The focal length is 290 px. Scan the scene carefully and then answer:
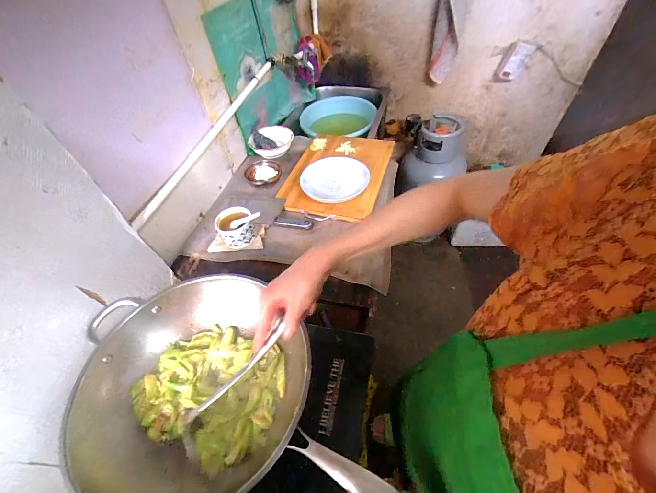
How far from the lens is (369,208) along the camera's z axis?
783mm

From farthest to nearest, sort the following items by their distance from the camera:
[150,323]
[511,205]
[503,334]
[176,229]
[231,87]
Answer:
[231,87], [176,229], [150,323], [511,205], [503,334]

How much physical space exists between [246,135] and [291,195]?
0.316 metres

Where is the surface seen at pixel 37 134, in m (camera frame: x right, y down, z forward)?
(-0.429, -0.165, 0.426)

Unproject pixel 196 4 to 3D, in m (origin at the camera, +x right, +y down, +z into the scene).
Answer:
(-0.316, -0.582, 0.696)

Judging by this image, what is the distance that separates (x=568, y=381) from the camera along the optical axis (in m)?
0.180

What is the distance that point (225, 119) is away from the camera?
86.1 centimetres

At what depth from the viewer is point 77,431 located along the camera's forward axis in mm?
401

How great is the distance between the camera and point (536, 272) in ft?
0.700

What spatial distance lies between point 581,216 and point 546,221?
27 millimetres

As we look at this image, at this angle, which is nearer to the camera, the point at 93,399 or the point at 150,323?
the point at 93,399

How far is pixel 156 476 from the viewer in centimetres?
40.0

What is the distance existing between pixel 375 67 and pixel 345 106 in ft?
0.647

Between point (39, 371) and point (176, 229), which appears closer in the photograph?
point (39, 371)

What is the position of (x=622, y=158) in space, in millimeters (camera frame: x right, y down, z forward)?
(186, -56, 182)

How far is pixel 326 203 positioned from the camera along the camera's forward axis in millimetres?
775

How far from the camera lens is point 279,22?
1.013 m

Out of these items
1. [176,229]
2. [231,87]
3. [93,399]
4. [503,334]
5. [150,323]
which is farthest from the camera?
[231,87]

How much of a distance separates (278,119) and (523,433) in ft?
3.955

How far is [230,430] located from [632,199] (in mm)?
528

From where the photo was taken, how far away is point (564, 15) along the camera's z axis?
1.055 metres

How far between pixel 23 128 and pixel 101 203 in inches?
5.65
